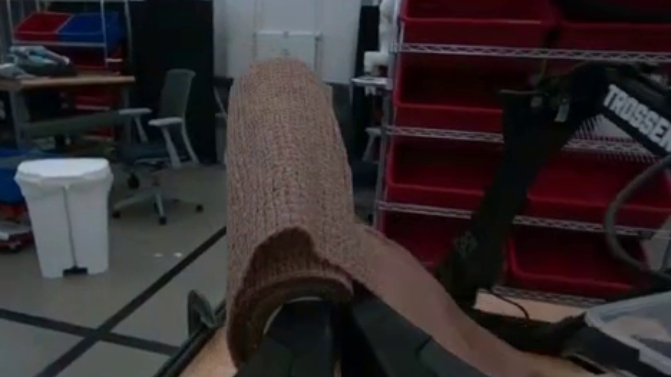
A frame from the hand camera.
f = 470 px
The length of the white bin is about 0.7 meters.
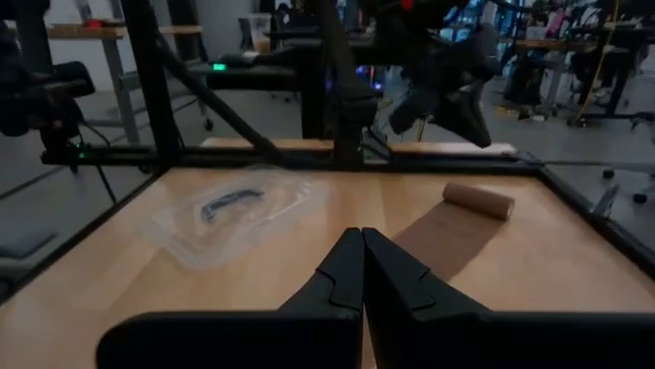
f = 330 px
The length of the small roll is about 0.1 meters.
